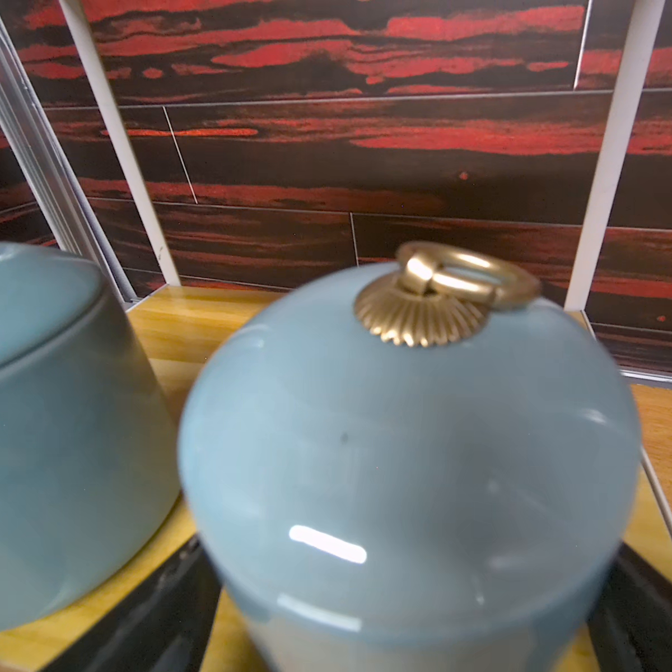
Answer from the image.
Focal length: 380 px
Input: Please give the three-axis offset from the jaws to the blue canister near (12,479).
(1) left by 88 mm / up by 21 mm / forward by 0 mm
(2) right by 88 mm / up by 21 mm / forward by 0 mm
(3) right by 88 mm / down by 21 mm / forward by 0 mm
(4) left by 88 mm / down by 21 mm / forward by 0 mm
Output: 1
